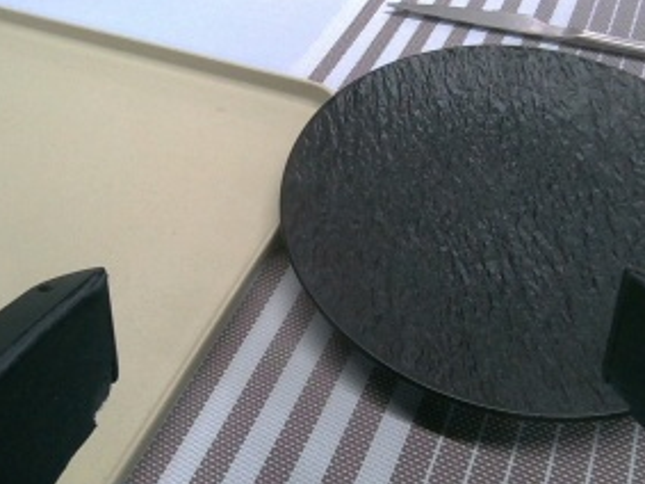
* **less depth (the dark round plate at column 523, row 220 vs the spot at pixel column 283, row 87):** dark round plate at column 523, row 220
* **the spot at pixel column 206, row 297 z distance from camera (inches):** 9.3
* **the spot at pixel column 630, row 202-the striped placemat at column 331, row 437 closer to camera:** striped placemat at column 331, row 437
